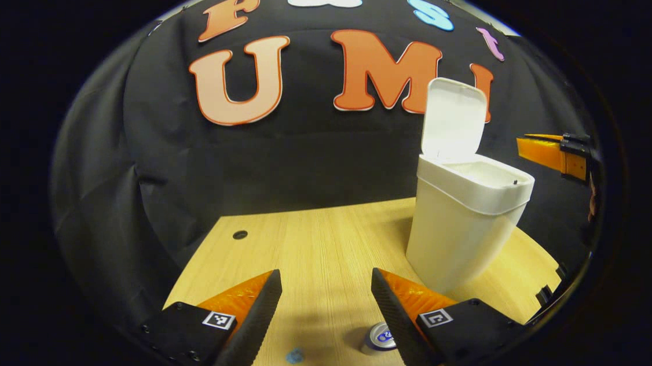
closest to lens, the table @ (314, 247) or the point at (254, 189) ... the table @ (314, 247)
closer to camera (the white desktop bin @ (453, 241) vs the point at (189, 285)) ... the white desktop bin @ (453, 241)
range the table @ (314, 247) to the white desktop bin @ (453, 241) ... 31 centimeters
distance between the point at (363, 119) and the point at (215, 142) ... 43 centimeters
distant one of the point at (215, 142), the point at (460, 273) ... the point at (215, 142)
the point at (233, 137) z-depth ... 46 centimeters
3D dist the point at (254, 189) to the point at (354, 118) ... 38 centimeters
